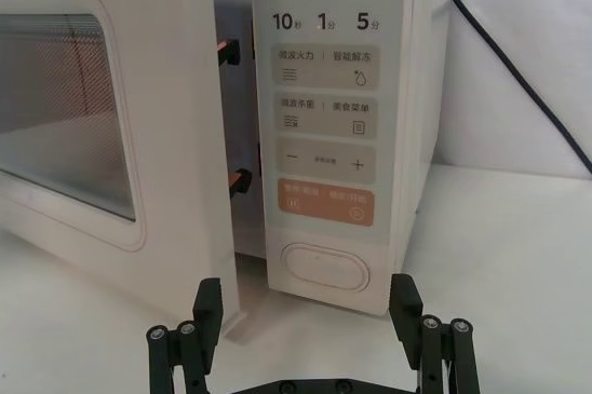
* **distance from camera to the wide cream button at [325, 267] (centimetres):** 27
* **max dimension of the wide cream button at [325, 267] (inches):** 2
